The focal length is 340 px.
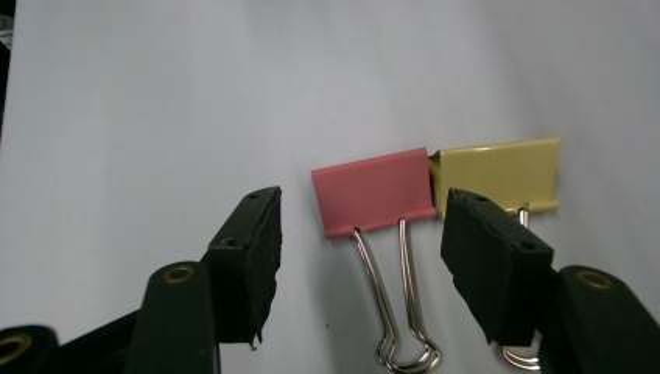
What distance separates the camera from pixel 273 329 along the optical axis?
124mm

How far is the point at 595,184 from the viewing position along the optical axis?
0.431 feet

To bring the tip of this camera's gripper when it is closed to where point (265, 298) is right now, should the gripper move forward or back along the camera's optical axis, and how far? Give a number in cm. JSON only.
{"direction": "back", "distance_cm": 3.5}

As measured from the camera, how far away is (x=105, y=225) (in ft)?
0.462

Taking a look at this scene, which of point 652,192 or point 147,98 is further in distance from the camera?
point 147,98

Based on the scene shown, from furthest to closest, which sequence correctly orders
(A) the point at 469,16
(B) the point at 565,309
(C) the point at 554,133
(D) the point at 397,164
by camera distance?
(A) the point at 469,16 → (C) the point at 554,133 → (D) the point at 397,164 → (B) the point at 565,309

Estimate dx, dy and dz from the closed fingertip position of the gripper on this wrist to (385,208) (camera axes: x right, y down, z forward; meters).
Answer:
(0.011, 0.001, 0.011)

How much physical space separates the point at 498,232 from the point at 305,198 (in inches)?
3.22

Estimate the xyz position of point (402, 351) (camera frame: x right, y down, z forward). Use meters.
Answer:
(0.025, 0.057, 0.118)

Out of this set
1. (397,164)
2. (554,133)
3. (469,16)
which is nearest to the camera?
(397,164)

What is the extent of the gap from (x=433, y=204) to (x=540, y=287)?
64 millimetres

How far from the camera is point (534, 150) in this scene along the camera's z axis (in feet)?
0.380

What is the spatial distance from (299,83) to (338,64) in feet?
0.067

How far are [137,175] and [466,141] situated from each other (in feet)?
0.466

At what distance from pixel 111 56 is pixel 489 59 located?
18.3cm

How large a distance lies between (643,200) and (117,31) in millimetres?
249

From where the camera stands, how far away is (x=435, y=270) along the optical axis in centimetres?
12.6

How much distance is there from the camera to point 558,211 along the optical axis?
0.129m

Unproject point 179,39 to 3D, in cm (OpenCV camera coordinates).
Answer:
(-7.6, -7.4, 17.0)

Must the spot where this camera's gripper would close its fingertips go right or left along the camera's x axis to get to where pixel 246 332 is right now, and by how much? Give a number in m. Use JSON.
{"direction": "left", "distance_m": 0.026}

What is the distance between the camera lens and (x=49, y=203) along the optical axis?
145mm

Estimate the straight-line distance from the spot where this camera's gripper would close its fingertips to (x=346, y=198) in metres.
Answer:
0.010

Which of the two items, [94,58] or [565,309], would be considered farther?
[94,58]

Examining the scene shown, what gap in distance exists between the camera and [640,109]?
14.0cm

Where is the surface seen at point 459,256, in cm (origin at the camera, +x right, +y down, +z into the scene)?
(3.3, 1.7, 8.5)

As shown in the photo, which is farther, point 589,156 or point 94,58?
point 94,58

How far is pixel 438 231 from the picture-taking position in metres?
0.130
